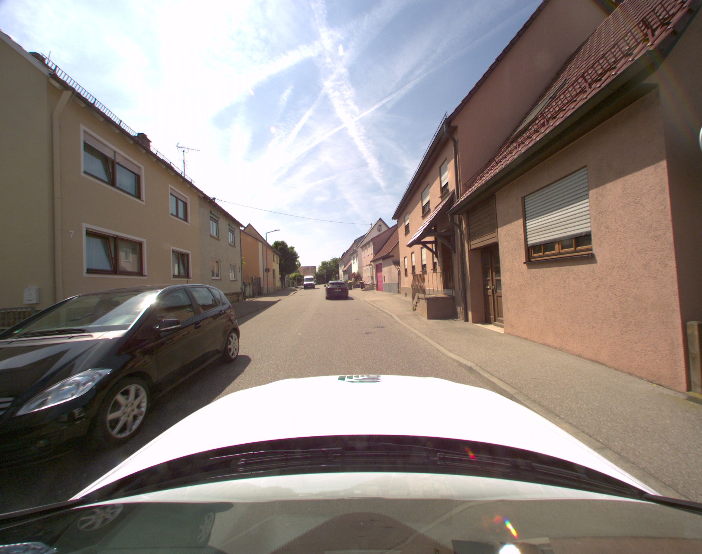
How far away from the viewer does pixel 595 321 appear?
3.83m

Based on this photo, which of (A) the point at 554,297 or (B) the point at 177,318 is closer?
(B) the point at 177,318

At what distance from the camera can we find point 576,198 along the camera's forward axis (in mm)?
4095

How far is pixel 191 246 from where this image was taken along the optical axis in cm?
1380

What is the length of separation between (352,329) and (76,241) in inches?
312

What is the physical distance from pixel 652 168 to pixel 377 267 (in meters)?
27.1

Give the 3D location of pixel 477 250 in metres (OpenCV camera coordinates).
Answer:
(3.66, -0.75, 7.93)

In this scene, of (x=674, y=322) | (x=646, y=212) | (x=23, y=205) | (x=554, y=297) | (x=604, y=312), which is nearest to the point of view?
(x=674, y=322)

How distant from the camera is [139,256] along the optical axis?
984 centimetres

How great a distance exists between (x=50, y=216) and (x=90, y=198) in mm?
1448

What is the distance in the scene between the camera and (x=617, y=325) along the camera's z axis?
3.51 metres

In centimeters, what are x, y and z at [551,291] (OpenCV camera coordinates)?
(348, 29, 468)

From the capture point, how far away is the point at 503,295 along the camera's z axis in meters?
6.14

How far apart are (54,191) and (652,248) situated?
11.7 meters

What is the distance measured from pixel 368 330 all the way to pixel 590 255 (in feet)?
16.2

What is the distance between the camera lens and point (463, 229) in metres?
8.14

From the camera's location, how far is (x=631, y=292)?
3321 millimetres

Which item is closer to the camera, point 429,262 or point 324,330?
point 324,330

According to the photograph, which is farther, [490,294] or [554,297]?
[490,294]

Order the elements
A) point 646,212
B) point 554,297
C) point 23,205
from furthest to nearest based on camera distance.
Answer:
point 23,205 > point 554,297 > point 646,212

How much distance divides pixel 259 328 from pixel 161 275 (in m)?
5.86

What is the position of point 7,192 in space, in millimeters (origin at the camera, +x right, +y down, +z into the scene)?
(-8490, -2005, 6396)

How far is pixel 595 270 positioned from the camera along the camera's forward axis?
12.5 ft
